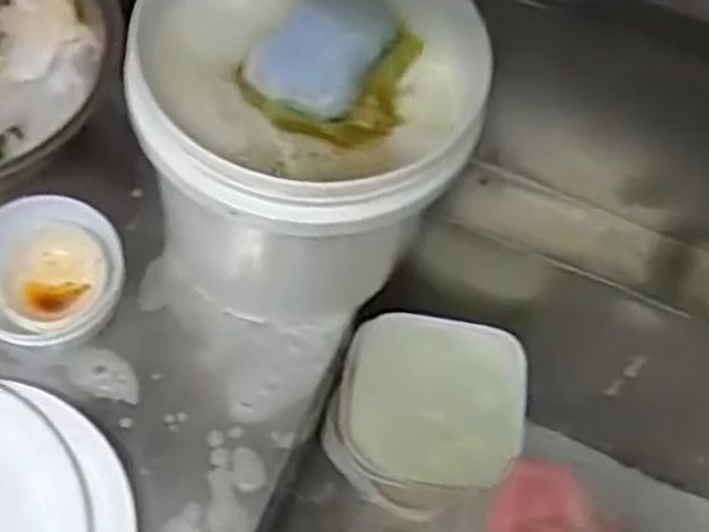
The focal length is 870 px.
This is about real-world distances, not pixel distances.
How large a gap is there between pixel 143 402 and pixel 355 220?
22.2 cm

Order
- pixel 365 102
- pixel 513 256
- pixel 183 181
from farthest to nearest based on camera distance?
pixel 513 256
pixel 365 102
pixel 183 181

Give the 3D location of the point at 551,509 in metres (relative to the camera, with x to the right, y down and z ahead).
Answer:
(0.122, 0.151, 0.553)

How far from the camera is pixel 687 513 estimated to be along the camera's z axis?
2.946 ft

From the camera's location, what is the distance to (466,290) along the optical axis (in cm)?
78.0

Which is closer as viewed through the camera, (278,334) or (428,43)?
(428,43)

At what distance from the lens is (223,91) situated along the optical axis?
21.83 inches

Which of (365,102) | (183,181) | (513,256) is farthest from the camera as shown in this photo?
(513,256)

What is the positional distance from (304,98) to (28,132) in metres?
0.253

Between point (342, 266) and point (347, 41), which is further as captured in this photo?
point (342, 266)

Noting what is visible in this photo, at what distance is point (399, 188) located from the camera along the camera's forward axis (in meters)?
0.501

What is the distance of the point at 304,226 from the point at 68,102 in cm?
26.5

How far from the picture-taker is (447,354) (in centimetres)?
78.2

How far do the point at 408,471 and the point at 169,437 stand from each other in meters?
0.245

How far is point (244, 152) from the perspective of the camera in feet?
1.787

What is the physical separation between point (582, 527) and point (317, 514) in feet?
1.242

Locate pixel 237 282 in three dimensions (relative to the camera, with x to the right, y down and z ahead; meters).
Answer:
(-0.086, 0.012, 0.636)

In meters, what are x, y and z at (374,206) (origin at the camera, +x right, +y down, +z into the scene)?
(0.011, -0.034, 0.504)

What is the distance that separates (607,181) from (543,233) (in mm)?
65

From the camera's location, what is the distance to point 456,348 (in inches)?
30.80

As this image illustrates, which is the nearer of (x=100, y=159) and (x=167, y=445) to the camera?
(x=167, y=445)

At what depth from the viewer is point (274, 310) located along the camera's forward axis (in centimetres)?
64.6

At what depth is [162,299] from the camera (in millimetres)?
648
